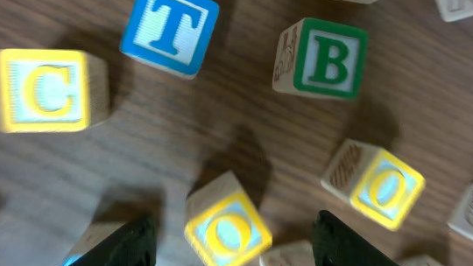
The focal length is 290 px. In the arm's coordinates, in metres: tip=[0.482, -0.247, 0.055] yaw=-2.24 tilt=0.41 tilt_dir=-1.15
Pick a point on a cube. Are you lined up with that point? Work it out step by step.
Cube: at (227, 233)
Spot straight below the gripper: (218, 201)
Offset right in the image: about 0.003 m
Offset up in the image: about -0.014 m
Image right, in the arm's axes = (cos(yaw), sin(yaw)) = (cos(-2.24), sin(-2.24)) = (-0.620, -0.784)
Image up, in the arm's axes = (-sin(yaw), cos(yaw)) = (0.784, -0.620)
Move = offset right * image right + offset up * image up = 0.003 * (-0.620, -0.784) + (-0.014) * (0.784, -0.620) = (-0.013, 0.006) m
Target = tip + move = (0.482, -0.247) + (-0.013, 0.006) = (0.469, -0.241) m
Length of the move = sqrt((-0.013)^2 + 0.006^2) = 0.014 m
Lined up (within 0.02 m)? 0.014 < 0.02, so yes
